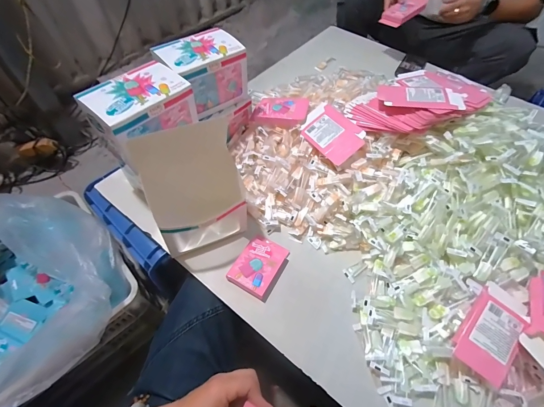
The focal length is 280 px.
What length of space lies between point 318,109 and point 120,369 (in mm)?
935

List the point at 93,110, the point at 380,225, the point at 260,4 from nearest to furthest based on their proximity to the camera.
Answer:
1. the point at 93,110
2. the point at 380,225
3. the point at 260,4

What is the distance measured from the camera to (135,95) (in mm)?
500

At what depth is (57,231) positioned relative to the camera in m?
0.623

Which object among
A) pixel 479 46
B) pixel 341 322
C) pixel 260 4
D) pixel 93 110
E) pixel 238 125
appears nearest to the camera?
pixel 93 110

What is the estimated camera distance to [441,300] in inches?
20.51

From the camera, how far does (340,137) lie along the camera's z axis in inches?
25.21

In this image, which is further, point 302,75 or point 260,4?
point 260,4

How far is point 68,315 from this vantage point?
55.0cm

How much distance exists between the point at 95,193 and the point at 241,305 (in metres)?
0.462

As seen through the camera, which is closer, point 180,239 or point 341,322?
point 341,322

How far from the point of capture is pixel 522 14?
3.519ft

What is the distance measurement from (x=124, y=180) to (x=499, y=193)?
2.726ft

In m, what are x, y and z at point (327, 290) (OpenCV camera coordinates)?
(0.112, 0.175, 0.567)

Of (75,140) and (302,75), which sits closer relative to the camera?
(302,75)

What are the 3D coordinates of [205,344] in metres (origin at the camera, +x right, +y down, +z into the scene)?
(-0.122, 0.259, 0.519)

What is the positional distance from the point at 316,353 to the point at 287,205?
307mm

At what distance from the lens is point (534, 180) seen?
21.50 inches

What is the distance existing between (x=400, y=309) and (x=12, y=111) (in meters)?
1.381

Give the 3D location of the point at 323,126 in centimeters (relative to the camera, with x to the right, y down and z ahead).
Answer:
(12.3, -18.5, 67.5)

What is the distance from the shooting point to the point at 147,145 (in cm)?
42.8

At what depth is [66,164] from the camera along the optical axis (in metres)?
1.228

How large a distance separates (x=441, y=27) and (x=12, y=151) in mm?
1803
